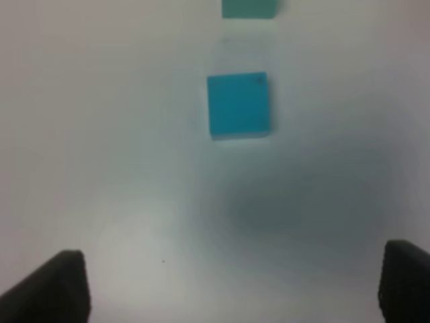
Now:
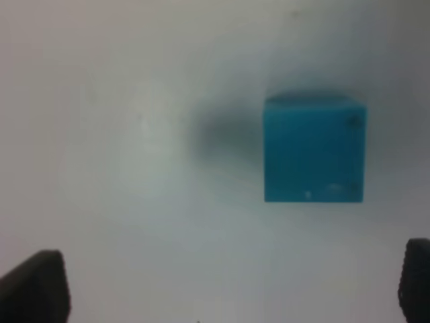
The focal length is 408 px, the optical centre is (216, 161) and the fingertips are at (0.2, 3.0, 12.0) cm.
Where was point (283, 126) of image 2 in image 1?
[219, 85]
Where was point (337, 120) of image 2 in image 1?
[250, 80]
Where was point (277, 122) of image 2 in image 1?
[215, 83]
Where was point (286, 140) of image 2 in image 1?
[221, 93]
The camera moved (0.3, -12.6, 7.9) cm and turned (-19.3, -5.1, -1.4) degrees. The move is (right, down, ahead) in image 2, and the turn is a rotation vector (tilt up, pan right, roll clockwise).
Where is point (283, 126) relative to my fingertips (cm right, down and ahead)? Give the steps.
Match in image 1: (219, 85)
Lens distortion: small
Corrected for the turn = (219, 85) rotated by (19.3, 5.1, 1.4) degrees = (263, -74)
Shift in y = -74 - 126 = -200 px
Pixels from centre = -74 - 161 = -235 px
Depth = (focal length * move down - pixels from centre * move ahead) / shift = (408 * (-12.6) - (-235) * 7.9) / (-200) = (-5140.8 - (-1856.5)) / (-200) = -3284.3 / (-200) = 16.4 cm
Right of the camera = (x - centre x) * depth / focal length = (283 - 216) * 16.4 / 408 = 2.7 cm
Down from the camera = (y - centre y) * depth / focal length = (126 - 161) * 16.4 / 408 = -1.4 cm
Offset = (right, down, depth) - fingertips = (2.7, -1.4, 16.4) - (0.2, 3.0, 12.0) = (2.5, -4.4, 4.4) cm
If I closed now, would that point be between the fingertips? no
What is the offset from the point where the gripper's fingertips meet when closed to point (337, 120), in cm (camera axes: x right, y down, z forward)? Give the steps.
Match in image 1: (250, 80)
Lens distortion: small
Corrected for the turn = (250, 80) rotated by (19.3, 5.1, 1.4) degrees = (299, -80)
Shift in y = -80 - 120 = -200 px
Pixels from centre = -80 - 161 = -241 px
Depth = (focal length * move down - pixels from centre * move ahead) / shift = (408 * (-12.6) - (-241) * 7.9) / (-200) = (-5140.8 - (-1903.9)) / (-200) = -3236.9 / (-200) = 16.2 cm
Right of the camera = (x - centre x) * depth / focal length = (337 - 216) * 16.2 / 408 = 4.8 cm
Down from the camera = (y - centre y) * depth / focal length = (120 - 161) * 16.2 / 408 = -1.6 cm
Offset = (right, down, depth) - fingertips = (4.8, -1.6, 16.2) - (0.2, 3.0, 12.0) = (4.6, -4.6, 4.2) cm
If I closed now, would that point be between the fingertips? no
